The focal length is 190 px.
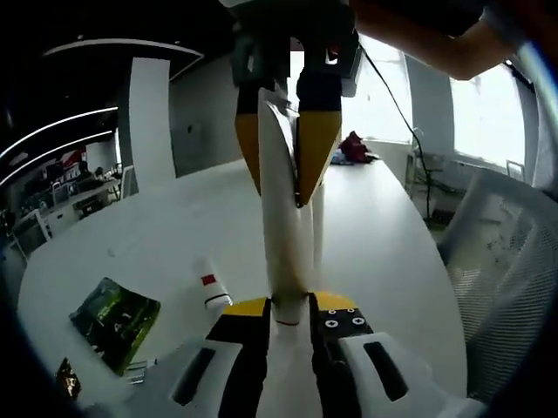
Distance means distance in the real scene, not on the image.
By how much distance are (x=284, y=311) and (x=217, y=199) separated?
486mm

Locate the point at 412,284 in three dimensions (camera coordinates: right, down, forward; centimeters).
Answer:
(16.5, 9.6, 17.7)

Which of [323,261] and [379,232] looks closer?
[323,261]

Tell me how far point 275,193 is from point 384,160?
2.322m

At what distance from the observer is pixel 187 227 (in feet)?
1.209

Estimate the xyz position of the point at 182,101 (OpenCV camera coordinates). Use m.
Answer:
(-1.892, -2.031, 2.678)

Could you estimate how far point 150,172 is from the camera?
84.68 inches

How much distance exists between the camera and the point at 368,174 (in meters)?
0.751

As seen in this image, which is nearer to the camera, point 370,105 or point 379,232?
point 379,232

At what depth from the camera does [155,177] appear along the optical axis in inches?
88.56

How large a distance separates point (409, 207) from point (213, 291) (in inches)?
18.21

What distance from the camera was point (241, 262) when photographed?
25.7 centimetres

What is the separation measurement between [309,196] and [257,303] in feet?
0.218

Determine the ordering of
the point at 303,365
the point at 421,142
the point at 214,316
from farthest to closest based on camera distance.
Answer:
1. the point at 421,142
2. the point at 214,316
3. the point at 303,365

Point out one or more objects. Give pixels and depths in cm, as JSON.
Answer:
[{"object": "white table", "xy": [384, 244], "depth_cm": 26.8}]

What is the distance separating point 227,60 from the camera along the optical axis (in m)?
2.182

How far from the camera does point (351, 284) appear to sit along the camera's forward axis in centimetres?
20.1

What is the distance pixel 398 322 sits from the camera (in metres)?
0.135
